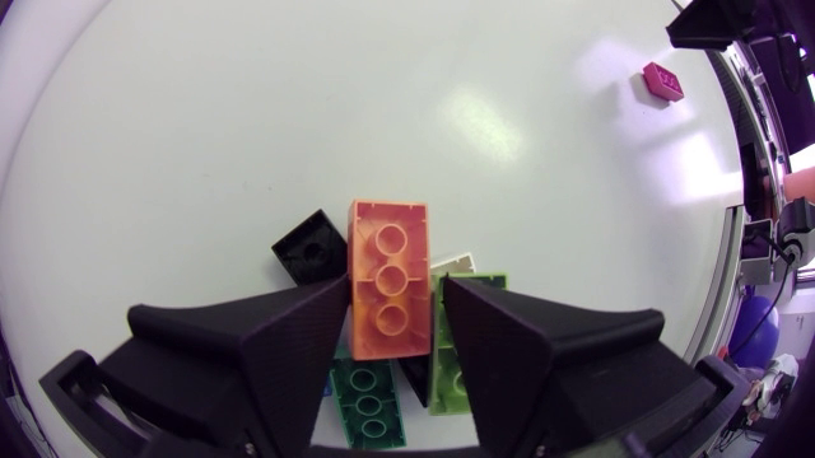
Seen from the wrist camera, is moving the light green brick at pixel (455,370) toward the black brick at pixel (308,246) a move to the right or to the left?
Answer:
left
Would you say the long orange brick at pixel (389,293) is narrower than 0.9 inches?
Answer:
No
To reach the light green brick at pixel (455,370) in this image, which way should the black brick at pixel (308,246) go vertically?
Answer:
down
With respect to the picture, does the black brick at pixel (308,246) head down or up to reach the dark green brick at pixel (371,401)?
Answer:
down
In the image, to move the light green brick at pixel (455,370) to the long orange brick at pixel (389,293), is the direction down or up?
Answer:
up
